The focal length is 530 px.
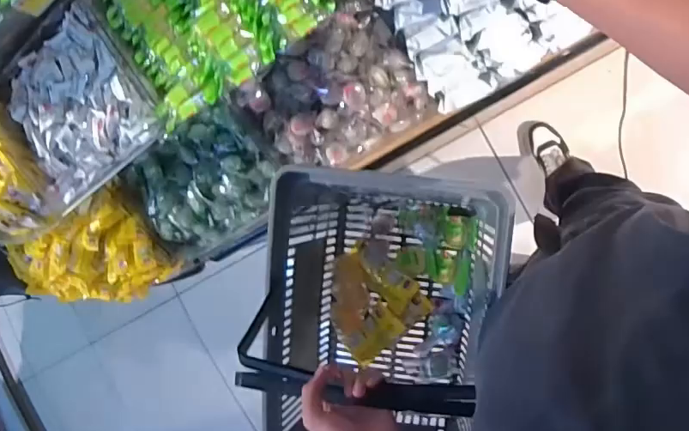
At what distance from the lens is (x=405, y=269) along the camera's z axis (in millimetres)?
908

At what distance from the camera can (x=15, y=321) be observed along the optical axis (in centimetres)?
205.2

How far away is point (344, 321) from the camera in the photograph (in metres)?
0.950

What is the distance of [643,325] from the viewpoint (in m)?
0.256

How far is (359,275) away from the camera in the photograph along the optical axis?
0.926 meters

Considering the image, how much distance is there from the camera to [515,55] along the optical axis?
0.772 metres

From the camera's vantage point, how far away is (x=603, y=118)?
4.549 feet

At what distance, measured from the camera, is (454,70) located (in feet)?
2.628

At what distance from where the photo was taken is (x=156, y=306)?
1.885 metres
